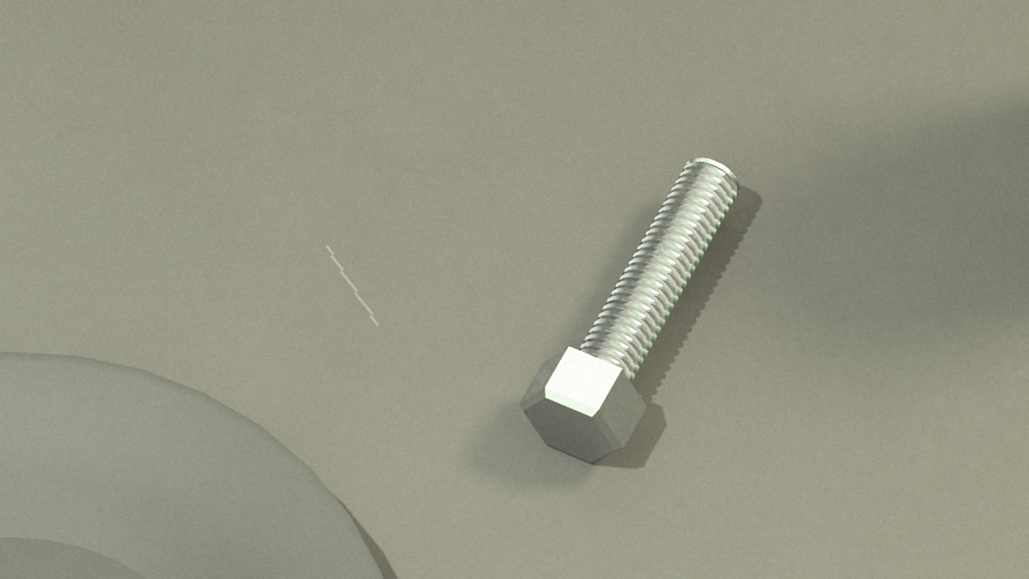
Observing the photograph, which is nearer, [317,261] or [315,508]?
[315,508]

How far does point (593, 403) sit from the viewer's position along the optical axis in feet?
2.99

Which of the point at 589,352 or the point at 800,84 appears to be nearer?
the point at 589,352

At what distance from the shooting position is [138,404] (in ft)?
3.01

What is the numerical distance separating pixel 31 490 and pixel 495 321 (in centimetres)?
12.7

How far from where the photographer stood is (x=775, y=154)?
3.228ft

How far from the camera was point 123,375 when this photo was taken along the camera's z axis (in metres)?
0.92

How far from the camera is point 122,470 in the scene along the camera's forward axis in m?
0.92

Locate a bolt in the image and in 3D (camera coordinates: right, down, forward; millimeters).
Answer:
[600, 374], at (21, 21, 916)

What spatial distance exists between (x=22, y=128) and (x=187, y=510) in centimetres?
13.4

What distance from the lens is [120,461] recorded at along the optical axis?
916mm

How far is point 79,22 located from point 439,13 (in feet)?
0.32

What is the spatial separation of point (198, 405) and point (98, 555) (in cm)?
4.4

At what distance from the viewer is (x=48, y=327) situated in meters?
0.95

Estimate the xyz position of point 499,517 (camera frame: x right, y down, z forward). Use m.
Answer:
(-0.004, 0.056, 0.923)

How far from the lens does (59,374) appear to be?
921mm

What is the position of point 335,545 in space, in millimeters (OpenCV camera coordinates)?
(-43, 61, 894)
